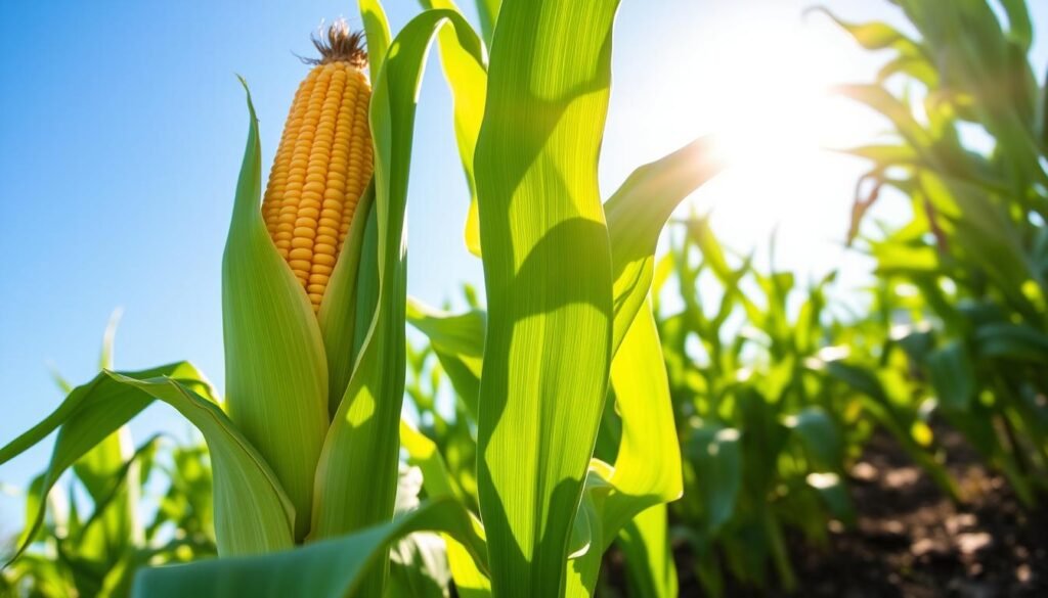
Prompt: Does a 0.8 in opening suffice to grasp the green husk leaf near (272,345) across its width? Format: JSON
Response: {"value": false}

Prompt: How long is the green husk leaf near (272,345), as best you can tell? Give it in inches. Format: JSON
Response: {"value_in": 8}

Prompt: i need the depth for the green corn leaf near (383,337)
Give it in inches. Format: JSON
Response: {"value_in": 16}

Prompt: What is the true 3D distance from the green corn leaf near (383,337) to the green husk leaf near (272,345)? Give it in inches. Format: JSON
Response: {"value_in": 2}

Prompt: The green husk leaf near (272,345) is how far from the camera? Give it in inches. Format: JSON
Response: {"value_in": 16}

